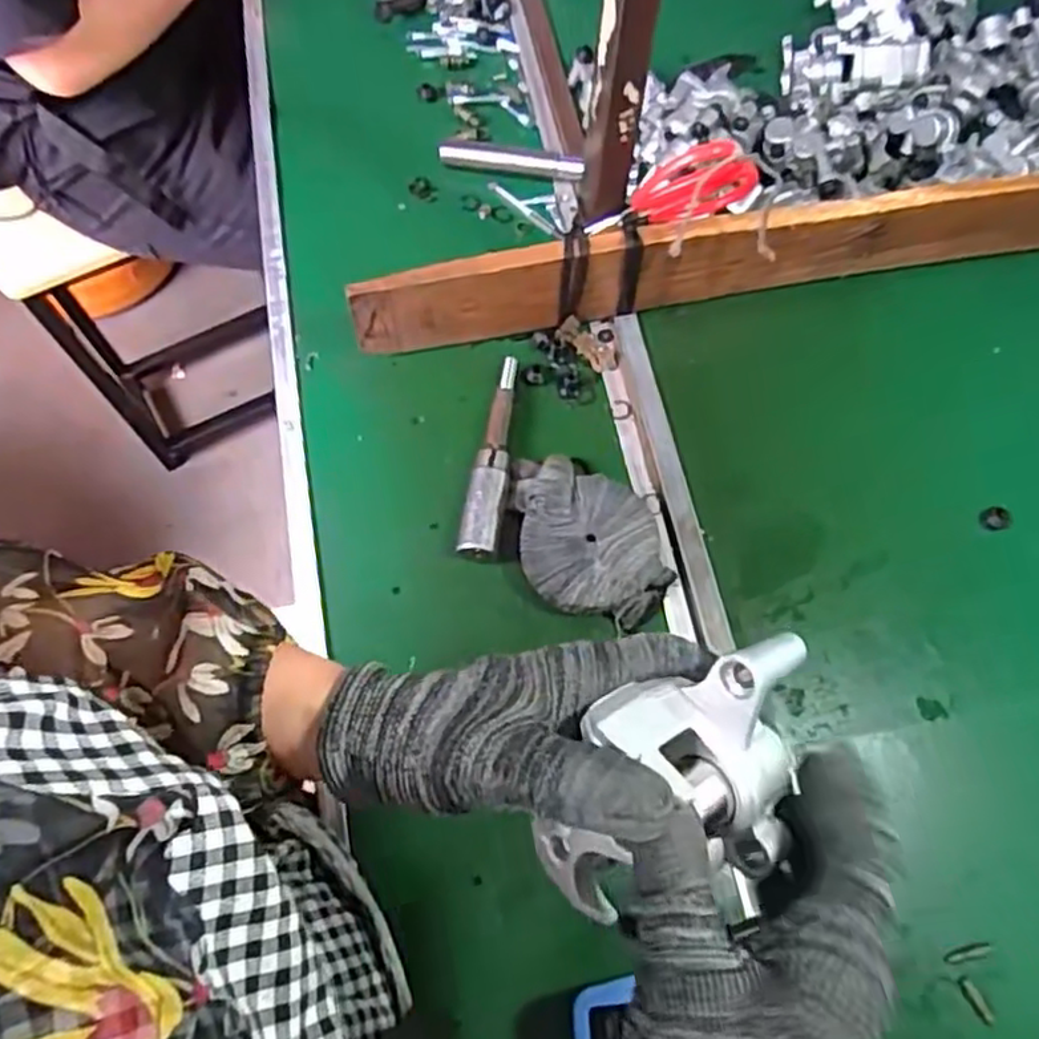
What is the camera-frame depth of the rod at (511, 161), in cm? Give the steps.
Edge pixels: (438, 151), (585, 170)
Real size across the view ≈ 13.8 cm
Apparent size = √((585 - 438)² + (170 - 151)²) = 148 px
Focal length ≈ 830 px
Distance = focal length × real size / apparent size = 830 × 13.8 / 148 = 77.4 cm
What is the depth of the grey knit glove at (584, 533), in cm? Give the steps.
Edge pixels: (575, 459), (575, 615)
Real size across the view ≈ 11.7 cm
Apparent size = 615 - 459 = 156 px
Distance = focal length × real size / apparent size = 830 × 11.7 / 156 = 62.2 cm
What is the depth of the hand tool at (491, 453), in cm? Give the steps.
Edge pixels: (509, 356), (475, 558)
Real size across the view ≈ 15.9 cm
Apparent size = √((509 - 475)² + (558 - 356)²) = 205 px
Distance = focal length × real size / apparent size = 830 × 15.9 / 205 = 64.4 cm
